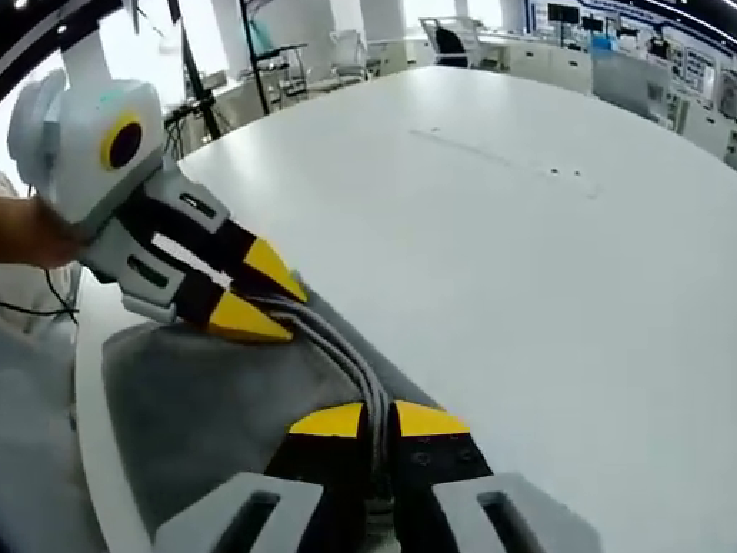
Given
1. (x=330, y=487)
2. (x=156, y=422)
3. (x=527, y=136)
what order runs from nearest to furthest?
(x=330, y=487) → (x=156, y=422) → (x=527, y=136)

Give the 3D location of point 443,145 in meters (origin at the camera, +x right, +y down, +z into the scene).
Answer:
(0.104, -0.183, 0.385)

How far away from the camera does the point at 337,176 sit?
0.36 m

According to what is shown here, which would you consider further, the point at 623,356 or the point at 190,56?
the point at 190,56

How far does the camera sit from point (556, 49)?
1.55m

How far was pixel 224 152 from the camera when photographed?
21.45 inches

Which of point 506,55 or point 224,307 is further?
point 506,55

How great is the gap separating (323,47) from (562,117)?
4.93 m

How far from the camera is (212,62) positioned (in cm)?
324.3

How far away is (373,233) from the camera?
273 millimetres

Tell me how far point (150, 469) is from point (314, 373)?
12.8 centimetres

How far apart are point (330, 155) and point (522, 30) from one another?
6.41 metres

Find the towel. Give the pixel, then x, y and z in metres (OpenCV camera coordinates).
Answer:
(207, 400), at (-0.103, 0.080, 0.163)

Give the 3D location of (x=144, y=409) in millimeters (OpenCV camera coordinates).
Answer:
(-151, 91, 149)

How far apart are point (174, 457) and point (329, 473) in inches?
5.61

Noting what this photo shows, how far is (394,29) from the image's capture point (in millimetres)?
3403

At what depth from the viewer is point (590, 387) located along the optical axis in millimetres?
142

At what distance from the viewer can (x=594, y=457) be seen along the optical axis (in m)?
0.11
